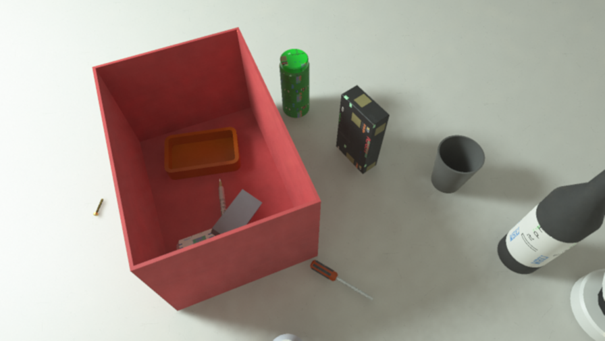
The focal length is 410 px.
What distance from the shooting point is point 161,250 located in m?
0.72

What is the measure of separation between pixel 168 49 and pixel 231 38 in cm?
11.5

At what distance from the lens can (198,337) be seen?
2.251 feet

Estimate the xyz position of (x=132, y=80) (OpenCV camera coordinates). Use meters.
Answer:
(-0.308, -0.163, 0.750)

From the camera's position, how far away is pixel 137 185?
2.334ft

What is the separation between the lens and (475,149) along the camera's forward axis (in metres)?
0.77

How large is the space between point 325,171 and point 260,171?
5.26 inches

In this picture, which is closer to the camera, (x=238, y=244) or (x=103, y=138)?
(x=238, y=244)

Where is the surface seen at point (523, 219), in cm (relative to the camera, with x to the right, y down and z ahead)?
(36.0, 8.0, 67.5)

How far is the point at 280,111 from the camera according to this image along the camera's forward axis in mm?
930

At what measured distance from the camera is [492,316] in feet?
2.29

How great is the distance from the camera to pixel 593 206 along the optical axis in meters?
0.55

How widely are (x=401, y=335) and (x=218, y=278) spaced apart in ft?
1.03

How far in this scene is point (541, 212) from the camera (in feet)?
2.02

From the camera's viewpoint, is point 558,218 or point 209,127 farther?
point 209,127

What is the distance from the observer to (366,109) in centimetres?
72.0

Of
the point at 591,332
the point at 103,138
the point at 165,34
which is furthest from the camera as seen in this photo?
the point at 165,34

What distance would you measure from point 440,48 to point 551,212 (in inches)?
22.38

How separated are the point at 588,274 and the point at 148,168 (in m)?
0.83

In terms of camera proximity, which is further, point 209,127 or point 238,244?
point 209,127

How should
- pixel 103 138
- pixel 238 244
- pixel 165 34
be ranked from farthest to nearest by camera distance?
pixel 165 34
pixel 103 138
pixel 238 244

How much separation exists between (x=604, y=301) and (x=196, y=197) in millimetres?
722

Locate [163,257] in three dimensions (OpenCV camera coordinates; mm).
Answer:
(-178, 111, 528)
